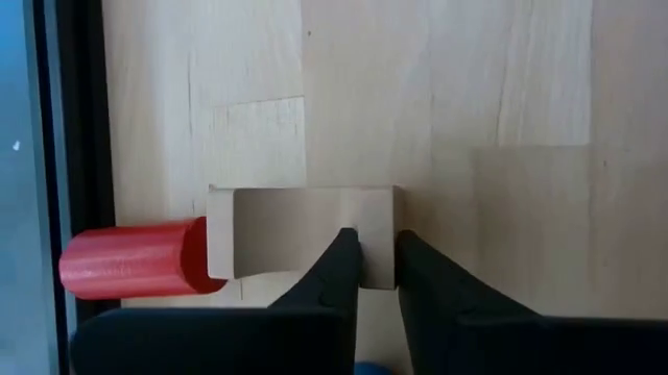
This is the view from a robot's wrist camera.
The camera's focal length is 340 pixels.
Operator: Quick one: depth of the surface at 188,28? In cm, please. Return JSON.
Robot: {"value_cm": 13.5}
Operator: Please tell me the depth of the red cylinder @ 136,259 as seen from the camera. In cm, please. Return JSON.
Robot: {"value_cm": 11.4}
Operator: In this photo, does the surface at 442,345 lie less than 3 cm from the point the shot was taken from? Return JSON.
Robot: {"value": false}
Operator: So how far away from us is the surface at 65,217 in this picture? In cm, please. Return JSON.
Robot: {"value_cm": 14.3}
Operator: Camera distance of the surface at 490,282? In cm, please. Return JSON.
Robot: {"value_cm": 10.8}
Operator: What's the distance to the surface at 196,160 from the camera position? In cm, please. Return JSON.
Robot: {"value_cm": 13.7}
